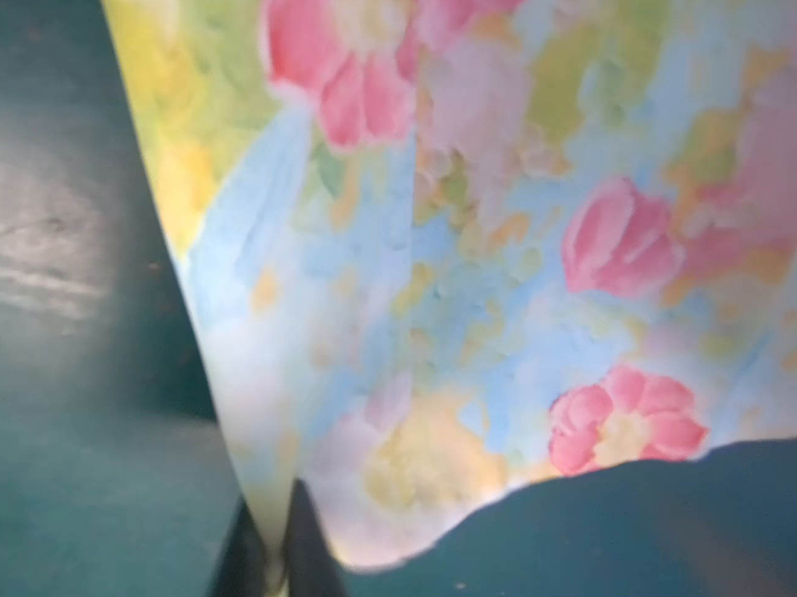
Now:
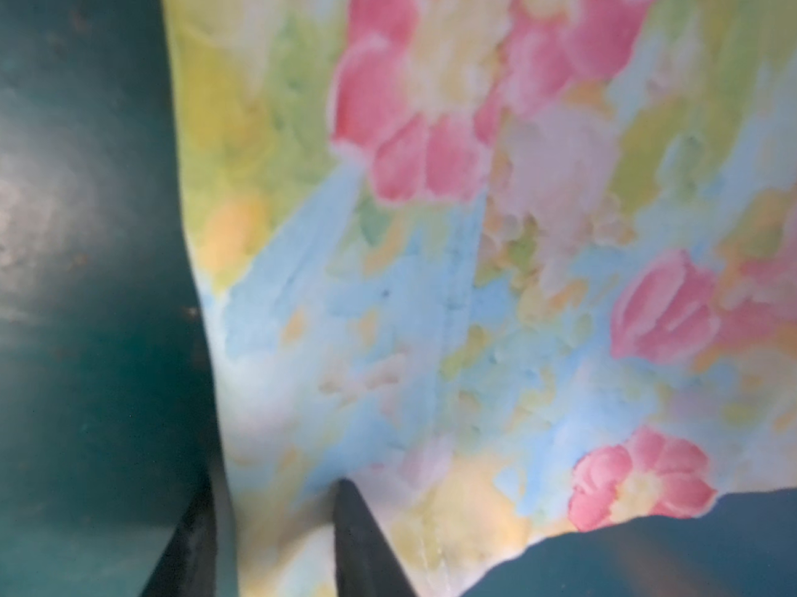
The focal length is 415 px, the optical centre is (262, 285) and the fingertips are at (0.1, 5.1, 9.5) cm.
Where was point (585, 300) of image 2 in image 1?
[529, 234]
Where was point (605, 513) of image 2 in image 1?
[590, 456]
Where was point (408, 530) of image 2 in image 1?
[378, 472]
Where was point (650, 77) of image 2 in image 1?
[555, 6]
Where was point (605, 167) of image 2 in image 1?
[520, 97]
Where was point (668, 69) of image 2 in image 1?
out of view
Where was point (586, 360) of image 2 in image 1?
[540, 295]
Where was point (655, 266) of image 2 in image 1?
[597, 195]
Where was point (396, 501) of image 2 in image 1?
[364, 445]
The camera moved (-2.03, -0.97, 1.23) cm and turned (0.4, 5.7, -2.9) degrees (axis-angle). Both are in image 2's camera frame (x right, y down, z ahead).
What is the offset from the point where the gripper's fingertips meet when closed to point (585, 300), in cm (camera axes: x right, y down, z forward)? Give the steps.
Match in image 1: (529, 234)
Lens distortion: small
Corrected for the turn = (529, 234) rotated by (-0.4, -5.7, 2.9) degrees = (476, 252)
Parallax in x = 476 − 585 = -109 px
Pixels from centre = 476 − 262 = 214 px
Depth = (focal length × move right − pixels from centre × move ahead) / parallax = (415 × (-2.03) − 214 × 1.23) / (-109) = (-842.45 − 263.22) / (-109) = -1105.67 / (-109) = 10.1 cm
Right of the camera = (x − centre x) × depth / focal length = (585 − 262) × 10.1 / 415 = 7.9 cm
Down from the camera = (y − centre y) × depth / focal length = (300 − 285) × 10.1 / 415 = 0.4 cm
From the fingertips = (right, down, depth) − fingertips = (7.9, 0.4, 10.1) − (0.1, 5.1, 9.5) = (7.8, -4.7, 0.6) cm
Between the fingers? no
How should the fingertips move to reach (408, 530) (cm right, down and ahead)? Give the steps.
Match in image 1: (378, 472)
Lens distortion: small
Corrected for the turn = (378, 472) rotated by (-0.4, -5.7, 2.9) degrees = (325, 476)
Parallax in x = 325 − 408 = -83 px
Pixels from centre = 325 − 262 = 63 px
Depth = (focal length × move right − pixels from centre × move ahead) / parallax = (415 × (-2.03) − 63 × 1.23) / (-83) = (-842.45 − 77.49) / (-83) = -919.94 / (-83) = 11.1 cm
Right of the camera ≈ 3.9 cm
Down from the camera ≈ 6.1 cm
From the fingertips = (right, down, depth) − fingertips = (3.9, 6.1, 11.1) − (0.1, 5.1, 9.5) = (3.8, 1.0, 1.6) cm
Between the fingers? maybe
